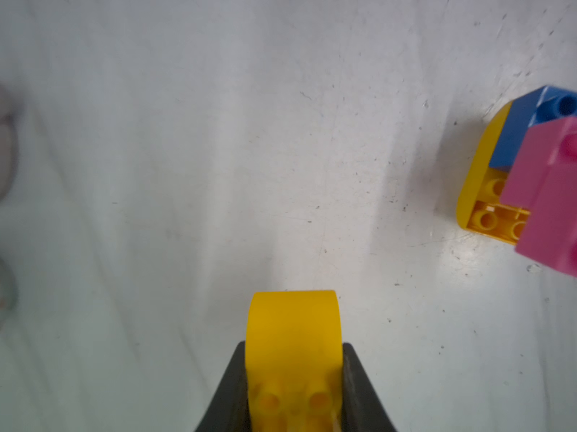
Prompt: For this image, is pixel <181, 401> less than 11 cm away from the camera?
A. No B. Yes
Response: A.

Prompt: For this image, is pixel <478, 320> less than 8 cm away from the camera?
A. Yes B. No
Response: B.

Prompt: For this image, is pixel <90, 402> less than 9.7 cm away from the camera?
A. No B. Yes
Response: A.

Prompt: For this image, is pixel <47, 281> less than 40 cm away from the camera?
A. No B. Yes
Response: B.

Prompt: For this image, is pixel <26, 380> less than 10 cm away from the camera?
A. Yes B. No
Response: B.

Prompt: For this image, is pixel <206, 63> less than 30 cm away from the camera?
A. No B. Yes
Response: B.

